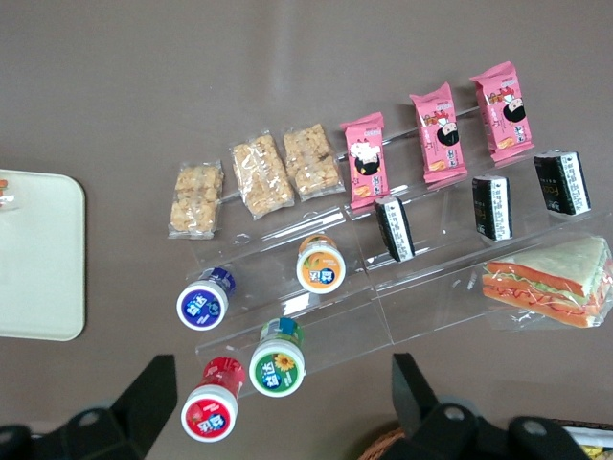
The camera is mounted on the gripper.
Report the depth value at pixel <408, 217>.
57.7 centimetres
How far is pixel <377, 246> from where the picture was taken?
58.2 centimetres
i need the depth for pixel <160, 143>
55.7 centimetres
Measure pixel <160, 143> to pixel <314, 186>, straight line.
24.9 centimetres
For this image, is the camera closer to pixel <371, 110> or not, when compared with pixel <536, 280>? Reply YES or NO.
NO
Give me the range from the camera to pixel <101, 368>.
61.0 centimetres
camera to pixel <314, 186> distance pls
50.7 centimetres
